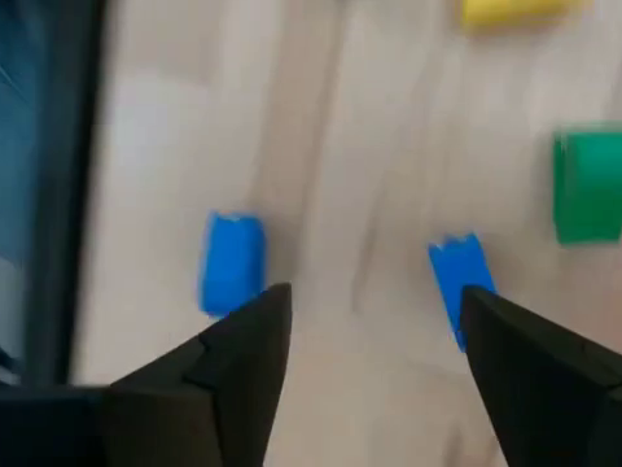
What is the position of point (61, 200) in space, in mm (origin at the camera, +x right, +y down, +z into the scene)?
(-104, -14, 183)

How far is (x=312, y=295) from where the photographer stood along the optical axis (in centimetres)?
16.8

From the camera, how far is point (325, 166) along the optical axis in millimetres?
159

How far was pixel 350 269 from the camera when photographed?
0.162 metres

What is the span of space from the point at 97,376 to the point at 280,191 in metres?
0.125

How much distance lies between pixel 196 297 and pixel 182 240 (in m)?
0.025

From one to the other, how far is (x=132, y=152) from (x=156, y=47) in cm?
4.2

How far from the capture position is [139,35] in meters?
0.169

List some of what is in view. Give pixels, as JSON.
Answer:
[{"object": "small blue stapler", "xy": [456, 287]}]

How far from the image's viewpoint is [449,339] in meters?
0.157

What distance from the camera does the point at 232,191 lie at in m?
0.169

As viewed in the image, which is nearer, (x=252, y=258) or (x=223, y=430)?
(x=223, y=430)

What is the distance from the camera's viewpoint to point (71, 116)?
17.6cm

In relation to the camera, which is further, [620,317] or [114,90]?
[114,90]

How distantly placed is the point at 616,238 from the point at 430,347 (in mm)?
74

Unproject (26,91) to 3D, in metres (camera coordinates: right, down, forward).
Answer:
(-0.119, -0.059, 0.184)

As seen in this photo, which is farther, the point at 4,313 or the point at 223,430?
the point at 4,313

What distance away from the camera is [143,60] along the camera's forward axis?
170mm
